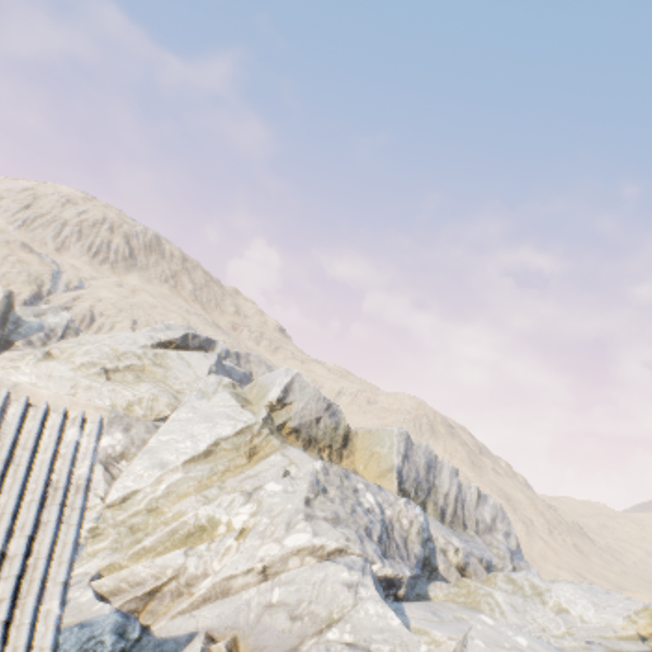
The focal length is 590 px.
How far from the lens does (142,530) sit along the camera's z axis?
24443 mm

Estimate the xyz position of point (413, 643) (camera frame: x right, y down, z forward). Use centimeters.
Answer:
(196, 713, 1225)

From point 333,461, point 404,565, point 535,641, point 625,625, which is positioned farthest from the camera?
point 333,461

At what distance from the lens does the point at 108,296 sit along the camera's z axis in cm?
8008

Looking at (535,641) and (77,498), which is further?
(535,641)

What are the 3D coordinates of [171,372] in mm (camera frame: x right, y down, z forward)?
(-9027, 3134, 36574)

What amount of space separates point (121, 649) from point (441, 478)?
20.4m

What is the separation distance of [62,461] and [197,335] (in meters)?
37.9

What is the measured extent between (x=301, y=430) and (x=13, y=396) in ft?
76.7

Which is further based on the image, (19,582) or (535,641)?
(535,641)

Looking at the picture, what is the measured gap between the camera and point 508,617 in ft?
56.2

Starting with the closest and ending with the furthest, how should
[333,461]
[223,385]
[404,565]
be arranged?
1. [404,565]
2. [333,461]
3. [223,385]

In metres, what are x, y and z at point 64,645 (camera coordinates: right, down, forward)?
(-6.32, 7.85, 14.12)

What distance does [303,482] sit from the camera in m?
19.8

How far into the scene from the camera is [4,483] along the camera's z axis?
5.74m

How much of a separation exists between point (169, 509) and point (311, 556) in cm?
1011

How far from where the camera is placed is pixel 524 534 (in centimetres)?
6099

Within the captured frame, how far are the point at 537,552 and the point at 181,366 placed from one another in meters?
43.2

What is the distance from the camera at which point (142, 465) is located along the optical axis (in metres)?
26.6

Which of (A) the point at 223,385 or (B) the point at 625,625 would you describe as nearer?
(B) the point at 625,625

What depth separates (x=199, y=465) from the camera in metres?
26.7

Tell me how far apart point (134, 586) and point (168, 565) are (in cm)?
130

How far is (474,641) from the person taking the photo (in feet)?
36.2
